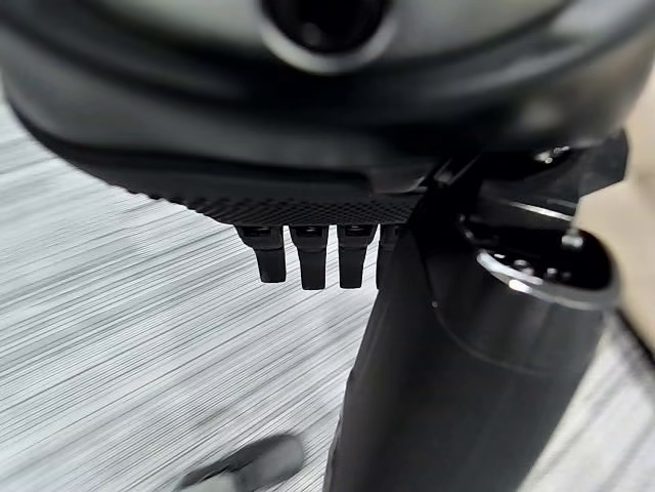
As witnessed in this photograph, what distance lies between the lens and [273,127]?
6.1 cm

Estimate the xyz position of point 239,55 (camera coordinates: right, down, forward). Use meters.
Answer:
(-0.018, -0.036, 0.056)

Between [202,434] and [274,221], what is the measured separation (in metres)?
0.55

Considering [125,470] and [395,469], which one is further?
[125,470]

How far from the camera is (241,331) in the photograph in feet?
1.89

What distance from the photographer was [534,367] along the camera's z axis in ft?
0.19

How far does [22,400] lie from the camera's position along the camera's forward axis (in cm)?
47.3

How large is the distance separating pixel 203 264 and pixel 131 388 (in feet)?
0.77

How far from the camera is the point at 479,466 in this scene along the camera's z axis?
7.2 cm

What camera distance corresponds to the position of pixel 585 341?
0.197 feet

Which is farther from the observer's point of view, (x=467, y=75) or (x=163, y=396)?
(x=163, y=396)

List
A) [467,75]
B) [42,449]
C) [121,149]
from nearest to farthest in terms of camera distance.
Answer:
[467,75] < [121,149] < [42,449]

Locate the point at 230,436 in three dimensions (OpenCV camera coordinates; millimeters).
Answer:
(-186, 298, 520)

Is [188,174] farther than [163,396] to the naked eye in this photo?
No

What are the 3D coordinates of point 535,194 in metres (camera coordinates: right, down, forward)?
(0.037, -0.012, 0.060)

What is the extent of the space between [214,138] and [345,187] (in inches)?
1.24

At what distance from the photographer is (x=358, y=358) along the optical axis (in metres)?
0.09

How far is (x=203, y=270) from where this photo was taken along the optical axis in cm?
59.4

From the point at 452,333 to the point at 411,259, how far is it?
0.02 m

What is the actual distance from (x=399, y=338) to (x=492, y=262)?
0.088 feet

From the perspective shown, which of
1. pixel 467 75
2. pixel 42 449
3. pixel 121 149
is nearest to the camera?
pixel 467 75

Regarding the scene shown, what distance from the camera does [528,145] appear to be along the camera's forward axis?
5.7 cm

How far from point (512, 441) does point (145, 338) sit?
0.61 meters
